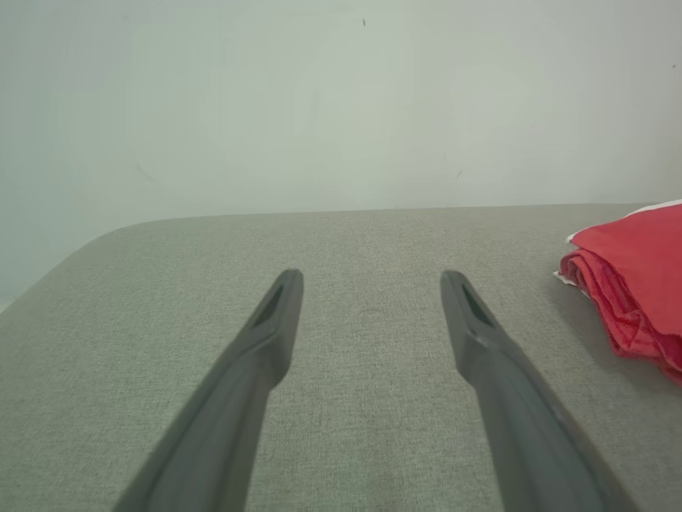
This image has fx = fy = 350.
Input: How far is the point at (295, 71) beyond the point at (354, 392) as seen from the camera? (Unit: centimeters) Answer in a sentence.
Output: The difference in camera distance, the point at (295, 71) minus the point at (354, 392), is 35.3 cm.
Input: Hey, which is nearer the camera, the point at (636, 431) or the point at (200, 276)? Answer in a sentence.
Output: Comparing the point at (636, 431) with the point at (200, 276), the nearer to the camera is the point at (636, 431).
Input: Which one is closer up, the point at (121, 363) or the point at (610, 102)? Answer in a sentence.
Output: Comparing the point at (121, 363) and the point at (610, 102), the smaller distance from the camera belongs to the point at (121, 363).
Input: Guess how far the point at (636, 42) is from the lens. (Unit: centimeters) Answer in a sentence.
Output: The distance from the camera to the point at (636, 42) comes out to 56.3 cm.
